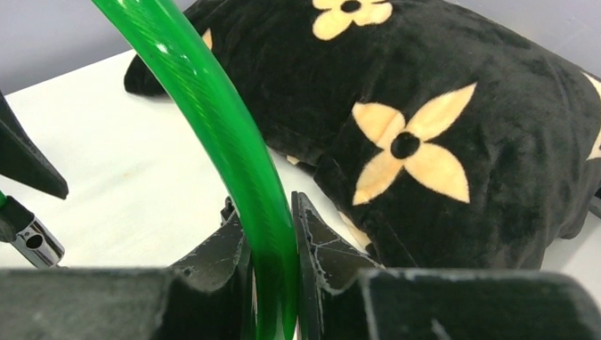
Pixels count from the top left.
- Is the spot at pixel 392,56 or the spot at pixel 190,202 the nearer one?
= spot at pixel 392,56
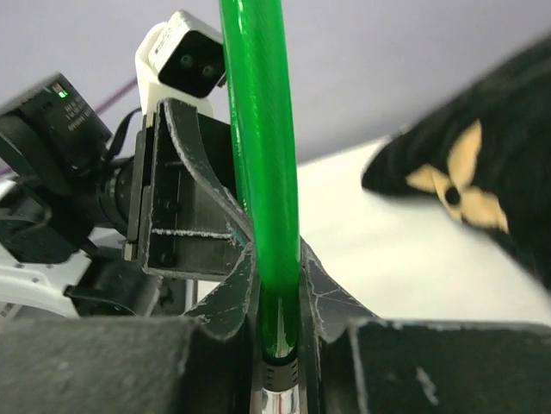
- Is the spot at pixel 448,310 or the spot at pixel 109,155 the nearer one?
= spot at pixel 109,155
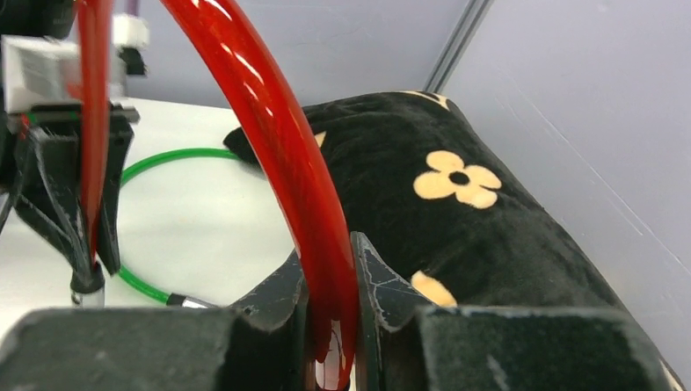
- Is the spot at pixel 477,148 or the spot at pixel 156,113 the nearer one?
= spot at pixel 477,148
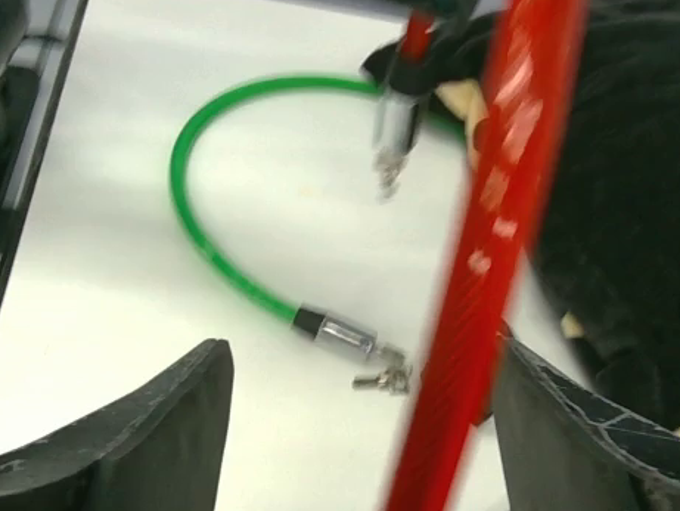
- Is the spot at pixel 399,424 or the spot at pixel 531,330 the nearer one?
= spot at pixel 399,424
